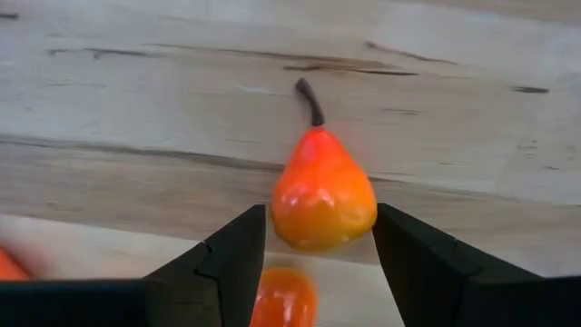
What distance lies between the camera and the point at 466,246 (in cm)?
7.1

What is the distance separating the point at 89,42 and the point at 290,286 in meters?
0.108

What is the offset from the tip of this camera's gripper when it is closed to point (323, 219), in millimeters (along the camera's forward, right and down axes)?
(-26, -3, -3)

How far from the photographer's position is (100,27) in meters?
0.084

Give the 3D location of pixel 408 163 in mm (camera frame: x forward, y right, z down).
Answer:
(101, 39, 0)

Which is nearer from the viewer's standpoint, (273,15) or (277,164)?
(273,15)

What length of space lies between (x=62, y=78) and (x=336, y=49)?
3.41 inches

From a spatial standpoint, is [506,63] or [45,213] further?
[45,213]

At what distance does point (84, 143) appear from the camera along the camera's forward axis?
0.105 meters

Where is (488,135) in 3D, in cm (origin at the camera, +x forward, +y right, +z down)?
(9.4, 6.2, -0.9)

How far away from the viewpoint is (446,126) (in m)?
0.094

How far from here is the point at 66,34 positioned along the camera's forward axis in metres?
0.086

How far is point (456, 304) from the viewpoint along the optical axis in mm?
61

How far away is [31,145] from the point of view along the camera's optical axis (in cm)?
10.7

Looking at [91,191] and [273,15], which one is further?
[91,191]

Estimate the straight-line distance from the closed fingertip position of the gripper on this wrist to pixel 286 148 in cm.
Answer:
2.9

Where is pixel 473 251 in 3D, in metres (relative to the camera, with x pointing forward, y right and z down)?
(0.069, 0.042, 0.021)

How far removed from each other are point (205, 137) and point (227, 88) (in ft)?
0.065

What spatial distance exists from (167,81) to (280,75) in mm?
36

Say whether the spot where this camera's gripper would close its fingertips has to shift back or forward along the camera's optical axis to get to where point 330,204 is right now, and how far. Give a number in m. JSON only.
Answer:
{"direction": "back", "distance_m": 0.027}

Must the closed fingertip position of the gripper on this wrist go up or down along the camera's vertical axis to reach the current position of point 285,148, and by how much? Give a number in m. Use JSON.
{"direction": "up", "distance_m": 0.024}

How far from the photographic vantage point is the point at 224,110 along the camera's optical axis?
9.5 centimetres

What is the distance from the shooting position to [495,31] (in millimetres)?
79

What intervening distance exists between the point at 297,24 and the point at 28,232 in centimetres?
14.7
